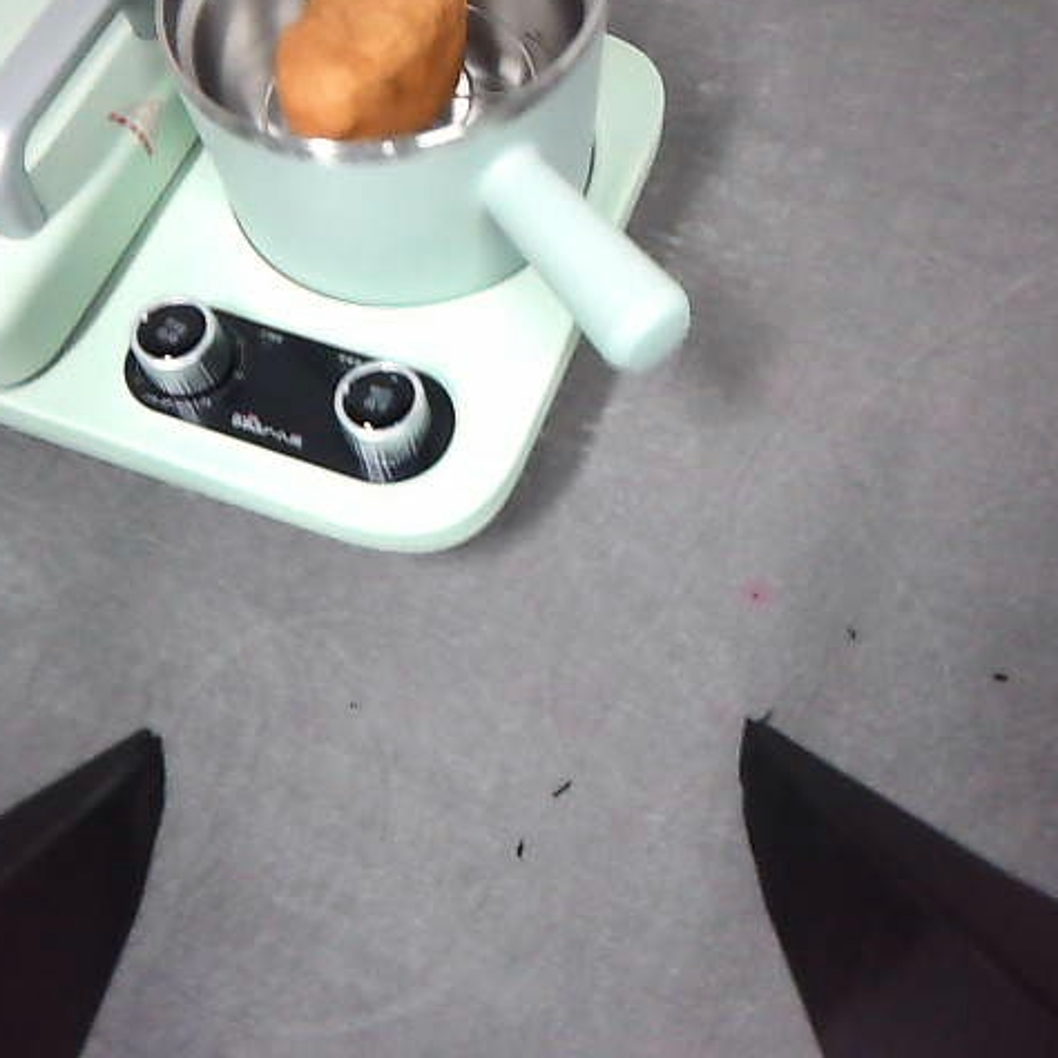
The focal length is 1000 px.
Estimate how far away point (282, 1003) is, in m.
0.347
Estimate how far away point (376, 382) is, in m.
0.362
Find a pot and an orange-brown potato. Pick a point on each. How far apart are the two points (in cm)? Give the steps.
Pot: at (411, 219), depth ≈ 34.9 cm
Orange-brown potato: at (371, 59), depth ≈ 33.9 cm
Gap across the image ≈ 5.2 cm
Depth gap = 34.9 - 33.9 = 1.0 cm
Distance = √(gap across the image² + depth gap²) = √(5.2² + 1.0²) = 5.3 cm
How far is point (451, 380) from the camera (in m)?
0.382
